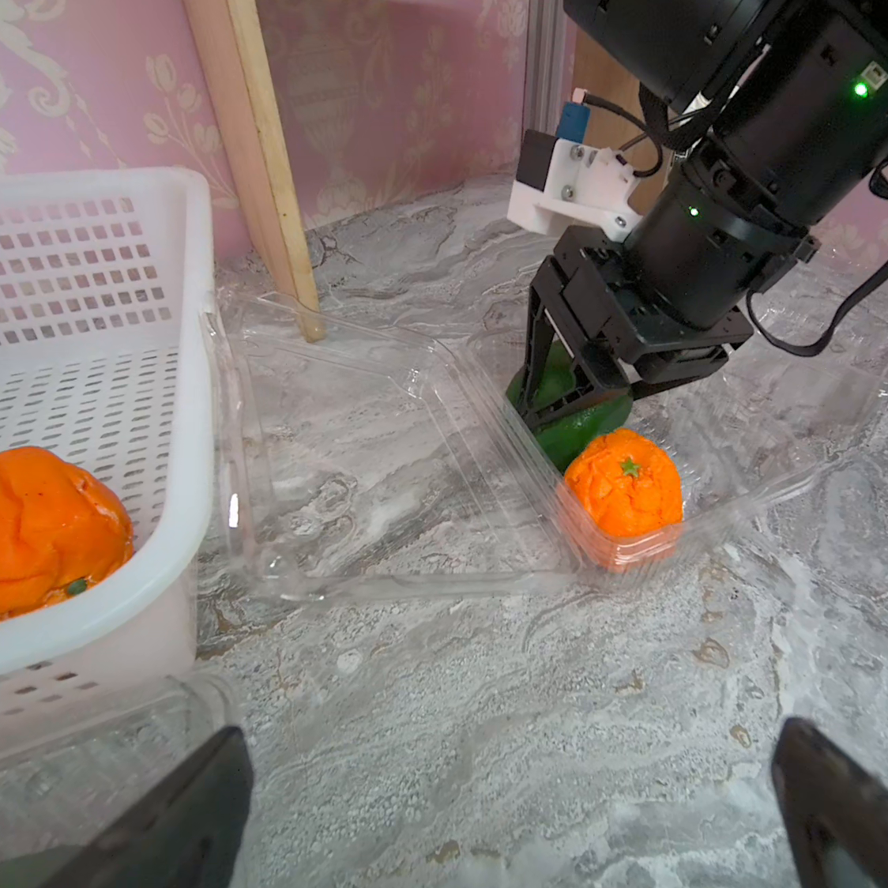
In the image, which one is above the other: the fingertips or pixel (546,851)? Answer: the fingertips
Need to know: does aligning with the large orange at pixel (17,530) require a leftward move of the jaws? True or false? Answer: true
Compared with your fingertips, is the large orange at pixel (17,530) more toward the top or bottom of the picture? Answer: top
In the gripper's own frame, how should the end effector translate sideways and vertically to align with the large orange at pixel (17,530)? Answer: 18.7 cm left and 2.9 cm down
